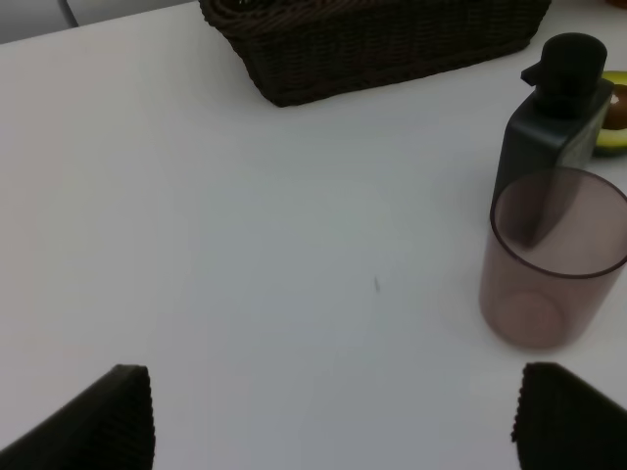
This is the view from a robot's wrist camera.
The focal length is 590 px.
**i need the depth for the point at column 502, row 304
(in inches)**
Approximately 13.3 inches

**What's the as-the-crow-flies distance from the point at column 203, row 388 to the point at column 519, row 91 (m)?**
Approximately 0.344 meters

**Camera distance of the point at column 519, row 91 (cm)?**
Approximately 49.6 centimeters

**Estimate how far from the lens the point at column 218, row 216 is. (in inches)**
Approximately 17.4 inches

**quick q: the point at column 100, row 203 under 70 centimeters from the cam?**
Yep

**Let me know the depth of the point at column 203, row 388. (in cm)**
Approximately 36.4 centimeters

